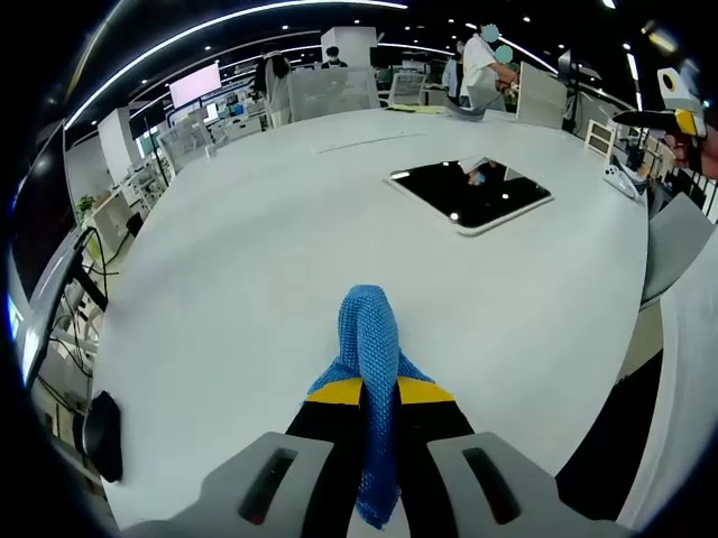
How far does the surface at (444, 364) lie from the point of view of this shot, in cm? 14.1
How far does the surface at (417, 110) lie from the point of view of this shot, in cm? 85.3
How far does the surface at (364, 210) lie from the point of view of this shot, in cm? 26.8
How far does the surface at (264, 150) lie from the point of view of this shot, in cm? 54.2
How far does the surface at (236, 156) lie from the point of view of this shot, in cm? 56.5
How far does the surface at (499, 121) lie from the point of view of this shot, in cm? 81.1
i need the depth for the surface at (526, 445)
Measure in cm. 9.3
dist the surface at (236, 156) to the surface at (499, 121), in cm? 108.6
